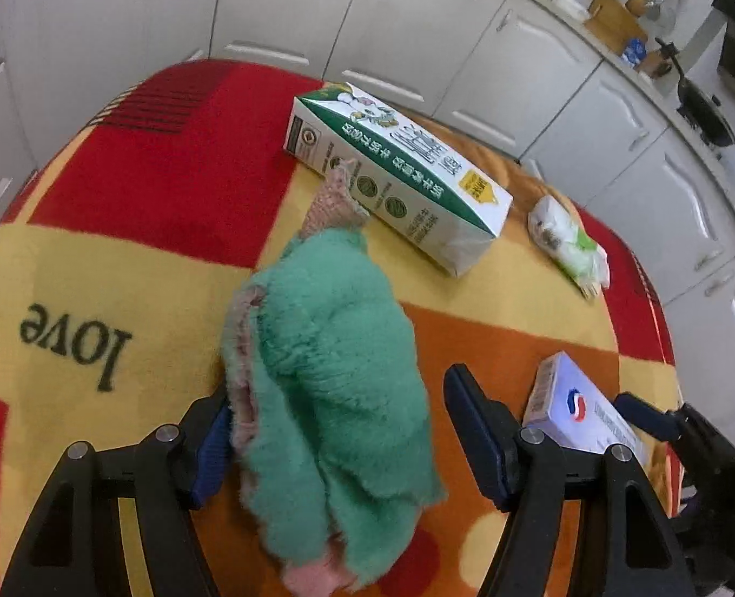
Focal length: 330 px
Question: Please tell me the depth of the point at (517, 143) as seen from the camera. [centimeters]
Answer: 125.3

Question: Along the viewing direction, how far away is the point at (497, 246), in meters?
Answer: 0.197

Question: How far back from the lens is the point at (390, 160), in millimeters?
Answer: 143

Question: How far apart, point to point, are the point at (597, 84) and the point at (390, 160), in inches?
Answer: 53.3

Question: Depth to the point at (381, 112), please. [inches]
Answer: 6.2

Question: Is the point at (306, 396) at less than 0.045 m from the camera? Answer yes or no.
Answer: No

